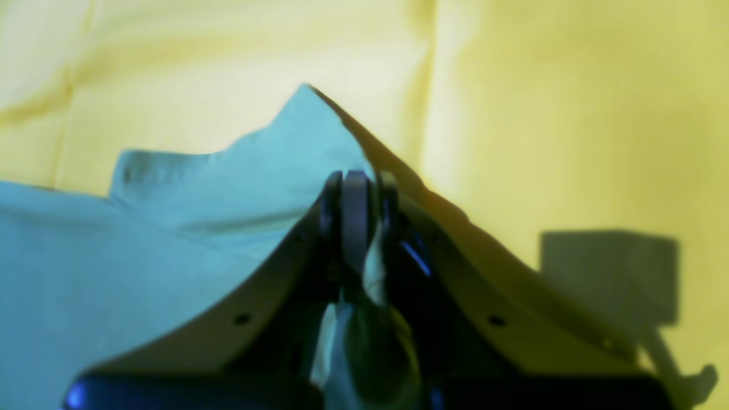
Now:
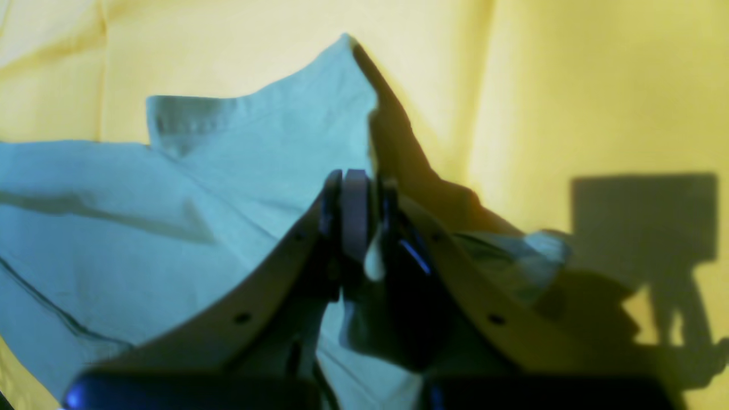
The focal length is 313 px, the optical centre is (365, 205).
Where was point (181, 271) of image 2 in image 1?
[129, 330]
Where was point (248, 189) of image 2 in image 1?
[205, 238]
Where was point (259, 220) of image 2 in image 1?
[215, 268]
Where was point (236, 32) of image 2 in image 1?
[201, 95]
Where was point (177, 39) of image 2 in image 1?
[143, 101]
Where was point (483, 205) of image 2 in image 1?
hidden
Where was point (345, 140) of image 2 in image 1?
[300, 186]
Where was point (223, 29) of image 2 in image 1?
[189, 93]
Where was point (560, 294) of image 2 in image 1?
hidden
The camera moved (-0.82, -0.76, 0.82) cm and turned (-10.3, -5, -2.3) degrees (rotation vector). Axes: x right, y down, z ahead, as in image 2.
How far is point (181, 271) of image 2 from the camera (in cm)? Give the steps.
In image 1: (129, 330)
Lens distortion: small
With the camera's turn undone = (129, 330) rotated by (10.3, 5, 2.3) degrees = (176, 256)
Parallax in y = 256 - 271 = -15 px
Pixels from centre = 256 - 205 = 51 px
Depth = (focal length × move down - pixels from centre × move ahead) / parallax = (313 × (-0.76) - 51 × 0.82) / (-15) = (-237.88 - 41.82) / (-15) = -279.7 / (-15) = 18.6 cm
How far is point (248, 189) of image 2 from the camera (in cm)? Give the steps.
In image 1: (205, 238)
Lens distortion: small
With the camera's turn undone = (205, 238) rotated by (10.3, 5, 2.3) degrees = (238, 176)
Parallax in y = 176 - 189 = -13 px
Pixels from centre = 176 - 205 = -29 px
Depth = (focal length × move down - pixels from centre × move ahead) / parallax = (313 × (-0.76) - (-29) × 0.82) / (-13) = (-237.88 - (-23.78)) / (-13) = -214.1 / (-13) = 16.5 cm
